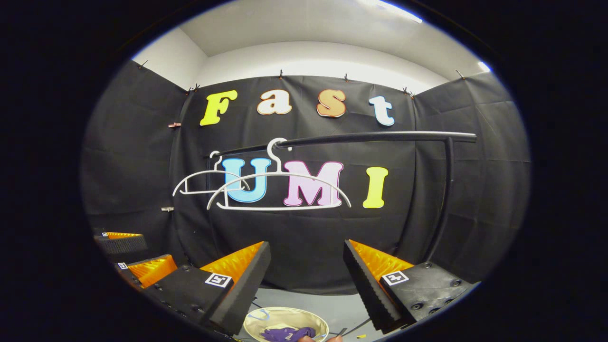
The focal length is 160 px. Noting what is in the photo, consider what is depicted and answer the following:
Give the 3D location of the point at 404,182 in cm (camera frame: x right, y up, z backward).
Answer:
(68.7, -5.7, -89.2)

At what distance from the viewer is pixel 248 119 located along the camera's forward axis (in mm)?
884

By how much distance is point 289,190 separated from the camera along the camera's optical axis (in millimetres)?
869

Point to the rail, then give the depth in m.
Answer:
(380, 137), 0.238 m

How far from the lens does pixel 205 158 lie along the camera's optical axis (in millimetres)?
850

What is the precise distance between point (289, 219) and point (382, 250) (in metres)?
0.73

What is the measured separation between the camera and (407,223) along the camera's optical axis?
34.32 inches

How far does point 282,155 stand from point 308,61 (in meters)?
1.13

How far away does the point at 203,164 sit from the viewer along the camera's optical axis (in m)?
0.85

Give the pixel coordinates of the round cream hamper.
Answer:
(266, 317)

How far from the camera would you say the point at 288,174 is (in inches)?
14.03

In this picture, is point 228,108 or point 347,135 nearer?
point 347,135

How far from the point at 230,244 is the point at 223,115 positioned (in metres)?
1.00

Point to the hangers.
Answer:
(209, 183)

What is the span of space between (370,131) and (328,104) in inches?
13.93

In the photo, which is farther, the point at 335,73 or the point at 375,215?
the point at 335,73

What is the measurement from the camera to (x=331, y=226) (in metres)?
0.86

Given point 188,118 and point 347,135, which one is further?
point 188,118

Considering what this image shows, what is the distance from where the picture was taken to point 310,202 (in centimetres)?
86.3

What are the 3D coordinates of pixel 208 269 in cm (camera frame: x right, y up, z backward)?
(-7.1, -7.9, -7.3)
